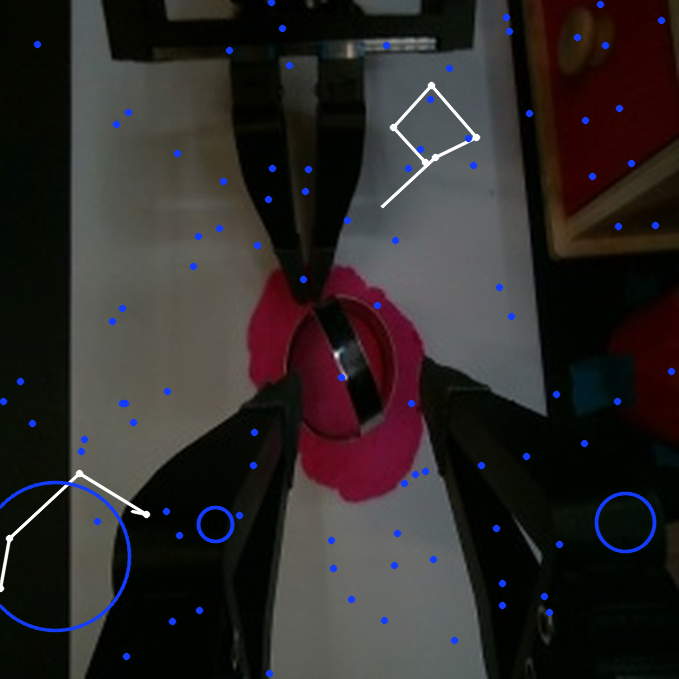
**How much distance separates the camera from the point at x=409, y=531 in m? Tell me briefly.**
About 0.240 m from the camera.

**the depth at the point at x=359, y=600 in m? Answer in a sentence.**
The point at x=359, y=600 sits about 0.234 m away.

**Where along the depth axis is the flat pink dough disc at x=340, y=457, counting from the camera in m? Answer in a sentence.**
The camera is 0.235 m from the flat pink dough disc at x=340, y=457.

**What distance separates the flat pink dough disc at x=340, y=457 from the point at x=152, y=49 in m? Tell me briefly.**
About 0.170 m.

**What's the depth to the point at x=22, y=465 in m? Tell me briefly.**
0.219 m from the camera.

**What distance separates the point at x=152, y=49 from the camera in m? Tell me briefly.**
Estimated at 0.152 m.

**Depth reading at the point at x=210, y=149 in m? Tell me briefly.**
0.246 m from the camera.

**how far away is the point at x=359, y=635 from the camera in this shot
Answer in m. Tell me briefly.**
About 0.232 m from the camera.

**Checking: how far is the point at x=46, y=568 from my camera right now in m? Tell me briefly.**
Around 0.216 m.

